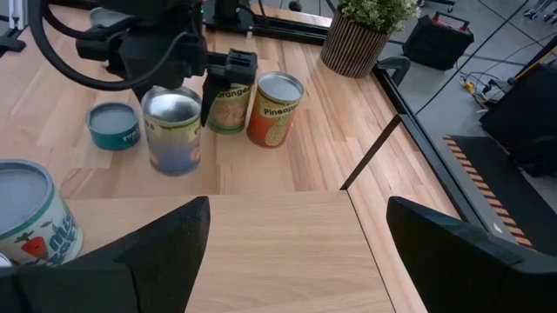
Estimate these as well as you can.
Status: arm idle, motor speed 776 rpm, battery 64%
Relative to the camera, is the spot at pixel [454, 38] farther off than the Pineapple can seen at [273, 108]? Return a boolean.
True
In three-dimensional space, how far apart are the spot at pixel [369, 206] and the spot at pixel [142, 284]? Give it in centimetres. Digits only.
40.5
distance from the spot at pixel [83, 93] to the Pineapple can seen at [273, 108]? Give it in centimetres. Digits only.
30.2
What is the depth value of the spot at pixel [102, 170]? Give it in centimetres. Digits only.
36.1
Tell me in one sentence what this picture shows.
A black robotic gripper is at a shiny-topped can on a wooden table, with other cans and a potted plant nearby.
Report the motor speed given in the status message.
776 rpm
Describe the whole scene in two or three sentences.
Several cans stand on a light wooden surface, some with fruit pictures or lettering on their labels, while a black robotic gripper with a cable reaches in from the top. A potted plant in a ribbed brown pot sits near the far edge, and two dark gripper fingers show at the bottom. Beyond the table, a grey floor holds dark equipment and cables.
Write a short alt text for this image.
Robot grippers and food cans on a light wooden tabletop.
